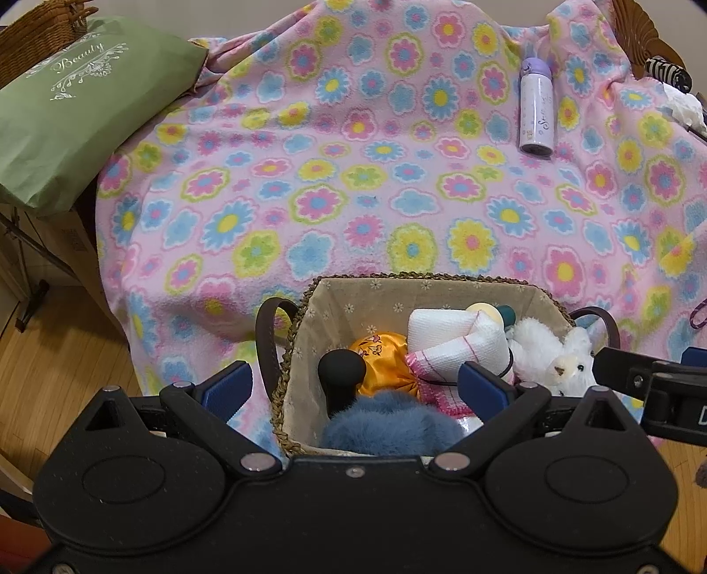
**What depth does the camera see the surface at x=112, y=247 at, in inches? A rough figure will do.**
~14 in

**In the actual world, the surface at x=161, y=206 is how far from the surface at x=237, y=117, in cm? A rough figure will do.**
~23 cm

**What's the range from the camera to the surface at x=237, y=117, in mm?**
~498 mm

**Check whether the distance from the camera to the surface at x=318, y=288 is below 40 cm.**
Yep

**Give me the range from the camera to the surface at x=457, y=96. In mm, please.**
~486 mm

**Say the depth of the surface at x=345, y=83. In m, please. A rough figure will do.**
~0.49 m

